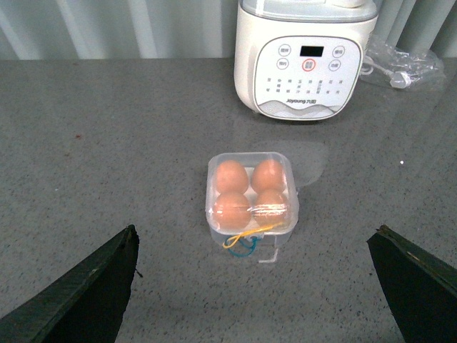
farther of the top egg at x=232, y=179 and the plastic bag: the plastic bag
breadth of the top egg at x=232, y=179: 37 millimetres
